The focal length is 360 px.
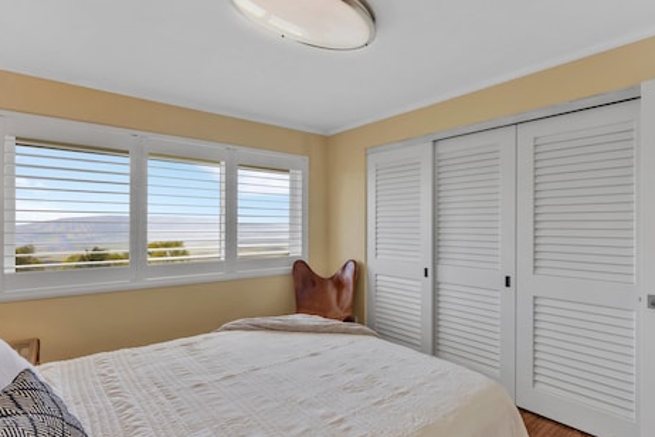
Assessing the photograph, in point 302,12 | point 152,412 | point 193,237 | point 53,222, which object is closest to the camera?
point 152,412

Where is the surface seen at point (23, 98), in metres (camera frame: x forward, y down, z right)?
(2.47, -0.80, -2.04)

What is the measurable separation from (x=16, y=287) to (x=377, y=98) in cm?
295

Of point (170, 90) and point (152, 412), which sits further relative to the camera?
point (170, 90)

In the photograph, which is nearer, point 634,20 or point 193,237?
point 634,20

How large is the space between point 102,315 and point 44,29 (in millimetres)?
1892

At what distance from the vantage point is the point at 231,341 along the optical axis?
2.13 metres

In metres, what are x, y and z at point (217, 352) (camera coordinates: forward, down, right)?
(1.96, 0.73, -0.59)

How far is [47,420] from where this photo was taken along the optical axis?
1041 millimetres

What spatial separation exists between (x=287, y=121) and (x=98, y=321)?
2.37 metres

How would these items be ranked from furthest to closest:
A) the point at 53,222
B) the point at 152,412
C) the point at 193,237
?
the point at 193,237 → the point at 53,222 → the point at 152,412

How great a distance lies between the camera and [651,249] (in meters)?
1.86

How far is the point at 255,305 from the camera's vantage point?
11.5 feet

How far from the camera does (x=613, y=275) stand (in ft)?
6.98

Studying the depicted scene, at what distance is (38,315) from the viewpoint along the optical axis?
8.13 feet

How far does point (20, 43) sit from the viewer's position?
213 centimetres

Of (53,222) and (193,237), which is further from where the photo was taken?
(193,237)

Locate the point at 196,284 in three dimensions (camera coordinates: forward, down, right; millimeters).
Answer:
(3161, 576, -1138)

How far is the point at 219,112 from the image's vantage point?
3.30m

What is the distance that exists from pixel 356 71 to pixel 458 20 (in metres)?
0.79

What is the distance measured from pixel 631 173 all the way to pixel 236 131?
118 inches

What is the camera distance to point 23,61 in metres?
2.35

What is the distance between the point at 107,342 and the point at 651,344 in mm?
3473
